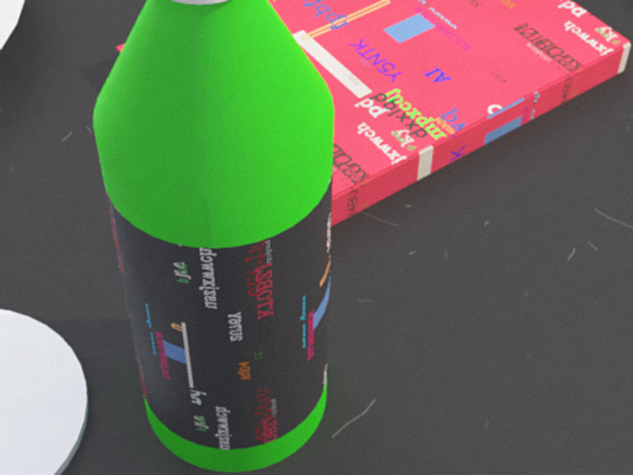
the depth at point (236, 147)?
28.4 cm
the depth at point (453, 38)?
52.2 cm
the depth at point (7, 320)?
42.7 cm
the depth at point (221, 416)?
36.3 cm
the depth at point (299, 94)?
29.2 cm
the depth at point (432, 31)?
52.6 cm
How far is point (221, 416) to point (299, 94)?
12.1 cm
